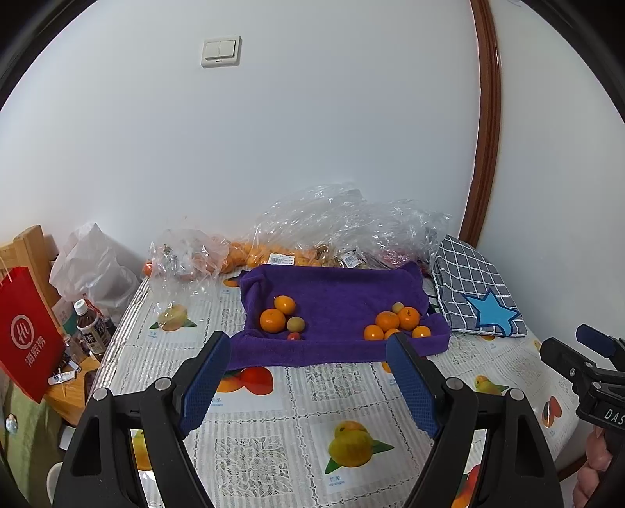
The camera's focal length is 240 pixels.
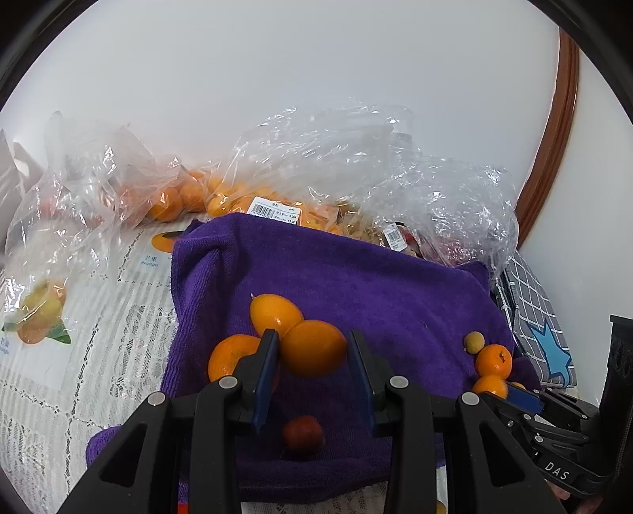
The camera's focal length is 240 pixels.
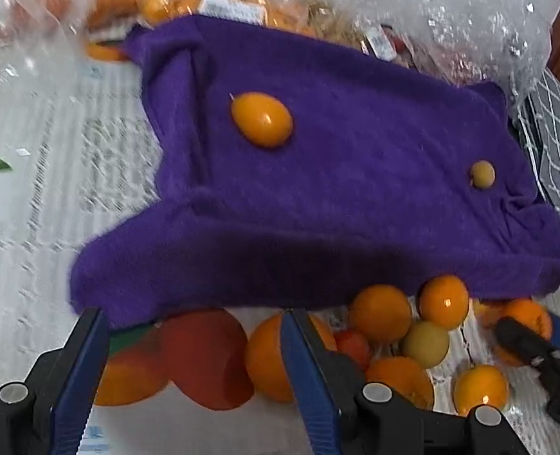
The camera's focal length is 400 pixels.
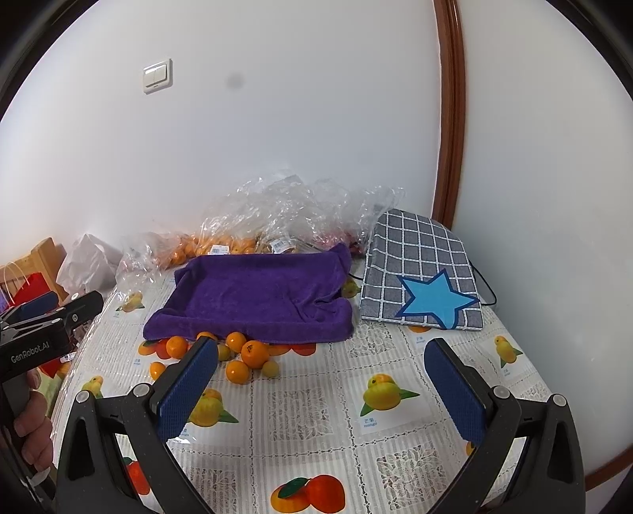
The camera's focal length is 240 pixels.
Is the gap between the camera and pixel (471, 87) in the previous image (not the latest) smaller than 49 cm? yes
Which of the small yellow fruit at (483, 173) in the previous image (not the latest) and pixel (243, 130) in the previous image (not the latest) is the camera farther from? small yellow fruit at (483, 173) in the previous image (not the latest)
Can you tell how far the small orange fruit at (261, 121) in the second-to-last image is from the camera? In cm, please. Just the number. 23.1
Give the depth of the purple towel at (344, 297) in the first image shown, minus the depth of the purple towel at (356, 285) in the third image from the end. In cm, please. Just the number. 22.3
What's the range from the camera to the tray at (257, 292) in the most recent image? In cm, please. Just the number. 47.3
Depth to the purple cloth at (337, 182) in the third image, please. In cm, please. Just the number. 25.6
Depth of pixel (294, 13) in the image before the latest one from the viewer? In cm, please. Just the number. 33.3
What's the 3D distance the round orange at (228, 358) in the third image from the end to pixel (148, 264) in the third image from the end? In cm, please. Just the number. 13.0
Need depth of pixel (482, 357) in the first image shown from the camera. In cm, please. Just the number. 33.5
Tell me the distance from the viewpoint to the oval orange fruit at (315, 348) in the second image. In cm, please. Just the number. 11.2
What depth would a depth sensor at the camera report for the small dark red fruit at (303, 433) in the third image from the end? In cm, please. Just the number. 10.2
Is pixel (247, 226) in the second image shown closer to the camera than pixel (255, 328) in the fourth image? yes
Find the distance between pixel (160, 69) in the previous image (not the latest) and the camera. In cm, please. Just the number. 22.4
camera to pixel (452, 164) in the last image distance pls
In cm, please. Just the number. 59.0
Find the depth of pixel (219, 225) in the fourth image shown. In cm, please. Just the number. 59.1
